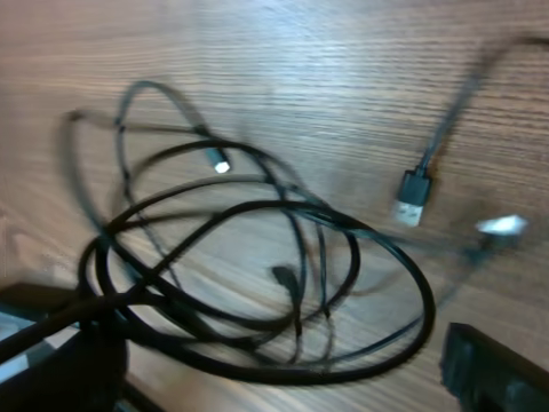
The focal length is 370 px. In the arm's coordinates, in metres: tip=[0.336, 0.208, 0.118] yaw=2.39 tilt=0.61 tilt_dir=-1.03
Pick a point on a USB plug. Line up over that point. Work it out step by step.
USB plug: at (413, 193)
Spot straight below the gripper: (425, 218)
Offset right in the picture ≈ -0.007 m
Offset up in the picture ≈ 0.013 m
Picture right, in the arm's axes = (cos(yaw), sin(yaw)) = (cos(2.39), sin(2.39)) = (-0.731, 0.683)
Picture up, in the arm's axes = (-sin(yaw), cos(yaw)) = (-0.683, -0.731)
Move = offset right × picture right + offset up × picture up = -0.007 × (-0.731, 0.683) + 0.013 × (-0.683, -0.731) = (-0.004, -0.014) m
New position = tip + move = (0.336, 0.208) + (-0.004, -0.014) = (0.332, 0.194) m
Length of the move = √((-0.004)² + (-0.014)²) = 0.015 m
Lined up already (within 0.02 m)? 0.015 < 0.02, so yes
